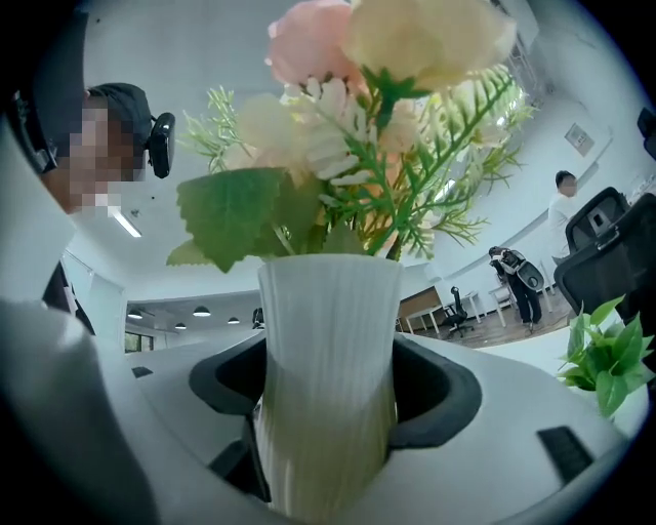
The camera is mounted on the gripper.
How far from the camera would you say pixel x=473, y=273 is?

331 centimeters

